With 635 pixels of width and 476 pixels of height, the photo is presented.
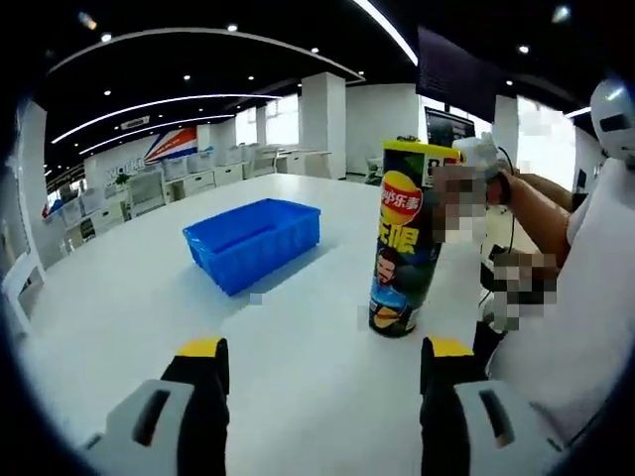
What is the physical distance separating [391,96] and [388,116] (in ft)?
1.68

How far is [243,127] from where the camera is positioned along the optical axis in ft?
17.59

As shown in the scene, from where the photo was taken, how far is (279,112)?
4.94m

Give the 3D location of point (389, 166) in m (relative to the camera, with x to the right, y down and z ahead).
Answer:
(0.052, -0.060, 0.153)

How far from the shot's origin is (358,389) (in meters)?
0.17

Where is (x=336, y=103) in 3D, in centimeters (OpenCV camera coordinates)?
(25.8, -289.1, 368.6)

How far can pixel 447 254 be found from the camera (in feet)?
1.26

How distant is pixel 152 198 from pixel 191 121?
217.33 inches

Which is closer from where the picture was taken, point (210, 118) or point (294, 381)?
point (294, 381)

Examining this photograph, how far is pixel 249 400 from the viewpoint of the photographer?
0.494 feet

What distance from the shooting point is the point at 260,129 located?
5321 millimetres

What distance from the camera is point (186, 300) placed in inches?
10.63

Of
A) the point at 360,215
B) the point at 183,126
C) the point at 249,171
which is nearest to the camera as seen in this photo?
the point at 360,215

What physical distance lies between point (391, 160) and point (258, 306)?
24.5 centimetres

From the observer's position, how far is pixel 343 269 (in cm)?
35.4

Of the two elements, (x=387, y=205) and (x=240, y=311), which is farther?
(x=240, y=311)

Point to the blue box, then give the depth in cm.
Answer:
(255, 241), 29.5 cm

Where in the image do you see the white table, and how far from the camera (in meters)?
(298,336), 0.229 meters

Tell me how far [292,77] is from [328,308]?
5.34 metres
